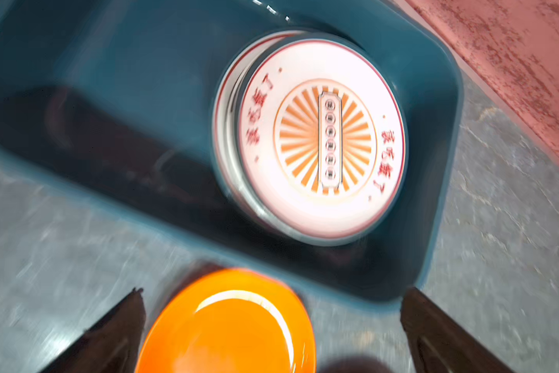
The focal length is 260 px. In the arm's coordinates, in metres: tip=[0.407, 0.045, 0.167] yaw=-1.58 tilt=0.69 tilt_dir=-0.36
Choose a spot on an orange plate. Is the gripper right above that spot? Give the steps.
Orange plate: at (230, 334)
Spot straight below the gripper: (235, 258)
Gap right in the picture ≈ 0.008 m
Gap up in the picture ≈ -0.072 m
Picture right, in the arm's axes = (cos(yaw), sin(yaw)) = (cos(-1.58), sin(-1.58)) = (-0.009, -1.000)
Picture up, in the arm's axes = (-sin(yaw), cos(yaw)) = (1.000, -0.009)
Move = gap right × picture right + gap up × picture up = 0.008 × (-0.009, -1.000) + (-0.072) × (1.000, -0.009) = (-0.072, -0.007) m
New position = tip + move = (0.407, 0.045) + (-0.072, -0.007) = (0.335, 0.038) m
Distance to move = √((-0.072)² + (-0.007)²) = 0.072 m
Lined up (within 0.02 m)? 0.072 ≥ 0.02, so no
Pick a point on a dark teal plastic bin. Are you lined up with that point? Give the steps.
Dark teal plastic bin: at (104, 45)
Spot straight below the gripper: (235, 258)
Gap right in the picture ≈ -0.112 m
Gap up in the picture ≈ 0.164 m
Picture right, in the arm's axes = (cos(yaw), sin(yaw)) = (cos(-1.58), sin(-1.58)) = (-0.009, -1.000)
Picture up, in the arm's axes = (-sin(yaw), cos(yaw)) = (1.000, -0.009)
Move = gap right × picture right + gap up × picture up = -0.112 × (-0.009, -1.000) + 0.164 × (1.000, -0.009) = (0.165, 0.111) m
New position = tip + move = (0.407, 0.045) + (0.165, 0.111) = (0.572, 0.156) m
Distance to move = √(0.165² + 0.111²) = 0.199 m
Lined up (within 0.02 m)? 0.199 ≥ 0.02, so no
